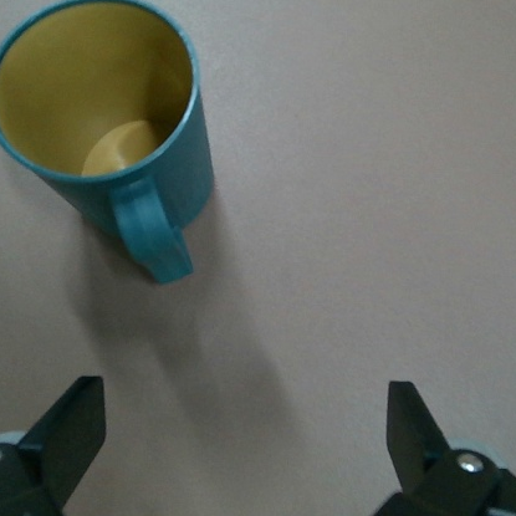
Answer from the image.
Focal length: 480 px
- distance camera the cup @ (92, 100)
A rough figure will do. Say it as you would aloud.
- Twenty-five centimetres.
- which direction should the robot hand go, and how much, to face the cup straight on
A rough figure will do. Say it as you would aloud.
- Left: eight centimetres, then up: twelve centimetres.
